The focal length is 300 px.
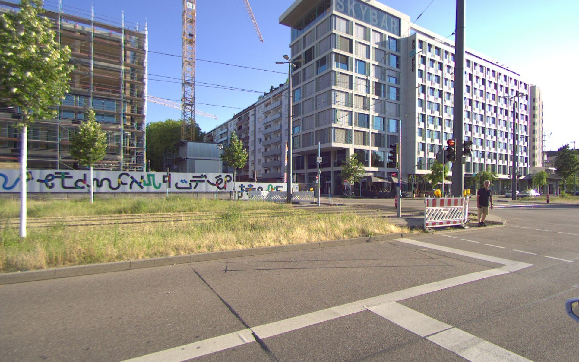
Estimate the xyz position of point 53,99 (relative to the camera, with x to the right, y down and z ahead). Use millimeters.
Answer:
(-5674, -1917, 7066)

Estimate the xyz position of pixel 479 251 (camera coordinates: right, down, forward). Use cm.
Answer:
(432, 151, 683)

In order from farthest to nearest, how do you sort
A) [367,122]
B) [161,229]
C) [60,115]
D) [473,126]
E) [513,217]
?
[473,126]
[367,122]
[60,115]
[513,217]
[161,229]

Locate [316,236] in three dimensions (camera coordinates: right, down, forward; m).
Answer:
(0.64, 1.31, 7.62)

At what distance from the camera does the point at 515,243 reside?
25.7 ft

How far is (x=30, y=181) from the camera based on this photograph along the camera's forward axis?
2754cm

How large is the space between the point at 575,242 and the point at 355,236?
597 centimetres

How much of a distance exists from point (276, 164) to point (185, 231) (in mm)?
70306

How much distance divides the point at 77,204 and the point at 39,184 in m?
15.9

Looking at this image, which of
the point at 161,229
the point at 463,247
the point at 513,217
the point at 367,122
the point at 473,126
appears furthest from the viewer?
the point at 473,126

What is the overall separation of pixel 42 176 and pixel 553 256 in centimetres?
3615

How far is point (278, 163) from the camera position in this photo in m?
75.4

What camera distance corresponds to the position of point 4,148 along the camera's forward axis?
1286 inches

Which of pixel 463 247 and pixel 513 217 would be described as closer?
pixel 463 247

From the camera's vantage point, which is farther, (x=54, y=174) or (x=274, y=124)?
(x=274, y=124)

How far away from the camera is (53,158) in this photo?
3335cm

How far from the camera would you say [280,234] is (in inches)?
296

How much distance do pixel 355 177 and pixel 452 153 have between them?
3739 cm

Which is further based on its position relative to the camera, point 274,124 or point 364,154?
point 274,124

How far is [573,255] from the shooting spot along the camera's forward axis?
21.7ft

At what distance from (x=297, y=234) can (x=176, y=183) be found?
91.7ft

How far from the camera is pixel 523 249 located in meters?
7.07

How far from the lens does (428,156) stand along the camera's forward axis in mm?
61558
